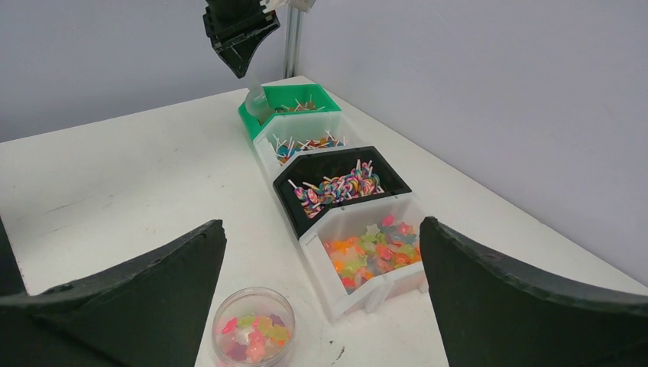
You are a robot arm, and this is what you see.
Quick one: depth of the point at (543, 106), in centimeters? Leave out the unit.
54.5
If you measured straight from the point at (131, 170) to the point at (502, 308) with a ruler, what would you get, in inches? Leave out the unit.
23.5
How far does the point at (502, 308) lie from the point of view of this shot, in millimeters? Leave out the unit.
80
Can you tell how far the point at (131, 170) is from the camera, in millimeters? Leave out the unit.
548
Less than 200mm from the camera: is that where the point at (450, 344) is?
yes
